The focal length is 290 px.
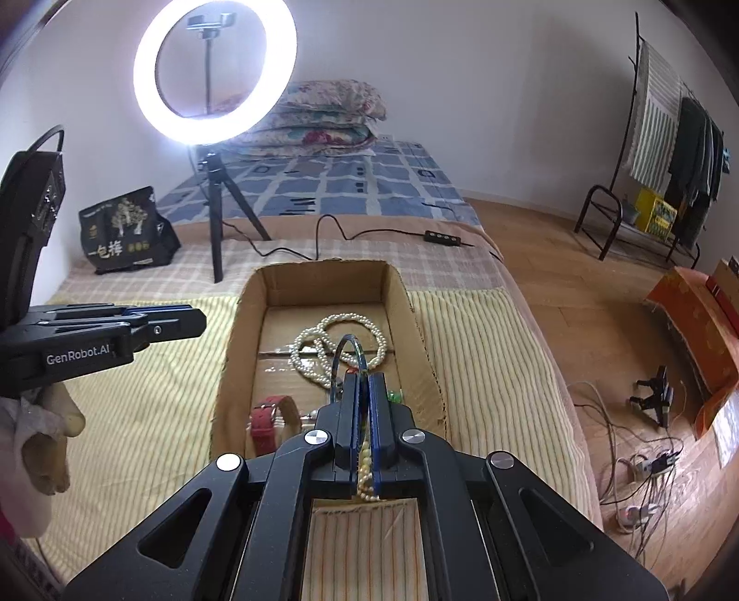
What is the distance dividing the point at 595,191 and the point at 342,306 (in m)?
1.928

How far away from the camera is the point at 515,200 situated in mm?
1582

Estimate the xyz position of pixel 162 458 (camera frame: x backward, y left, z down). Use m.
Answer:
(-0.203, 0.202, 0.152)

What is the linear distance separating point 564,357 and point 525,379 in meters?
0.634

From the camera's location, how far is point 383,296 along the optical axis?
36.0cm

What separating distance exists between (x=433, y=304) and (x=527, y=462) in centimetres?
23.4

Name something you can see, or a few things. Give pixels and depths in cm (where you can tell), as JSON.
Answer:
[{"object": "red strap watch", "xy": [263, 425], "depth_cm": 18.6}, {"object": "open cardboard box", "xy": [240, 323], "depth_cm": 27.1}, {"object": "thin blue bangle", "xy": [350, 351]}, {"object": "white pearl necklace", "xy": [319, 342]}, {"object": "black tripod", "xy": [214, 217], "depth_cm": 38.5}, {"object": "black bag", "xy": [124, 230], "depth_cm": 38.4}]

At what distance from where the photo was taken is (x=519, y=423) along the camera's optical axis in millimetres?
251

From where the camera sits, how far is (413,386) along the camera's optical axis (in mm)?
259

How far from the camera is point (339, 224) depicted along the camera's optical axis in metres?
0.539

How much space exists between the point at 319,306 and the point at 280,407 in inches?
6.68

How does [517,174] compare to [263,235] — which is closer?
[263,235]

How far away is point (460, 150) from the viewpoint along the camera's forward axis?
1402mm

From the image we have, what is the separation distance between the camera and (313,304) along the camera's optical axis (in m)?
0.362

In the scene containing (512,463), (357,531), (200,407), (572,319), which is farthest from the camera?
(572,319)

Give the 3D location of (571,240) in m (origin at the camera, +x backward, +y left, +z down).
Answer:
(-1.337, -1.245, -0.403)

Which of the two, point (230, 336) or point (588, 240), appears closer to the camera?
point (230, 336)

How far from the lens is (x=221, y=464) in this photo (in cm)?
6.2
